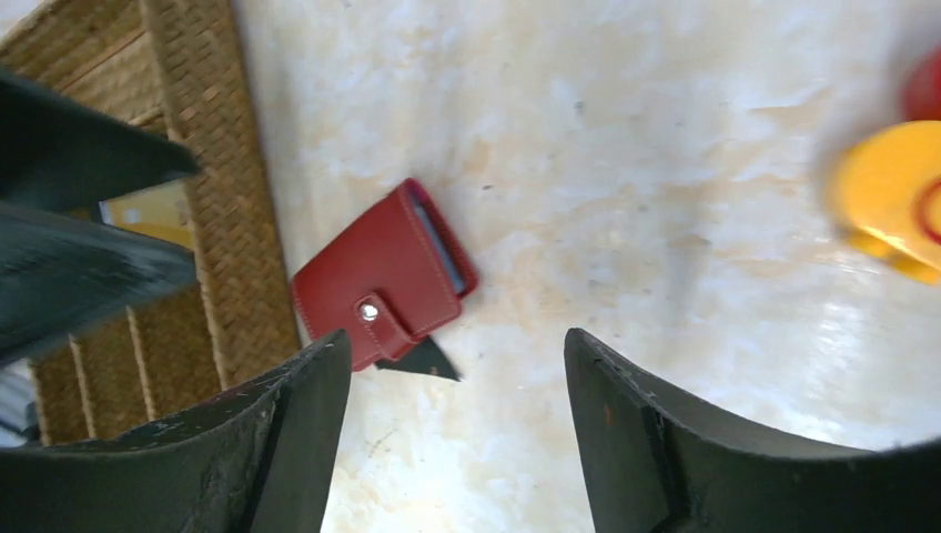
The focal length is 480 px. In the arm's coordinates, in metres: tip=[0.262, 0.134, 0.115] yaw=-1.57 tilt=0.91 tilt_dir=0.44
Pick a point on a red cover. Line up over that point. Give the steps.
Red cover: pixel (377, 269)
Spot straight below the gripper: (559, 298)
Offset right in the image ≈ -0.096 m
Offset up in the image ≈ 0.012 m
Image right, in the arm's axes = (cos(yaw), sin(yaw)) = (cos(-1.57), sin(-1.57)) = (0.001, -1.000)
Image up, in the arm's axes = (-sin(yaw), cos(yaw)) = (1.000, 0.001)
Move = offset right * image right + offset up * image up = -0.096 * (0.001, -1.000) + 0.012 * (1.000, 0.001) = (0.012, 0.096) m
Goal = tip + move = (0.262, 0.134) + (0.012, 0.096) = (0.274, 0.230) m
Length of the move = sqrt(0.012^2 + 0.096^2) = 0.097 m
Lined up to begin with (within 0.02 m)? 0.097 >= 0.02, so no
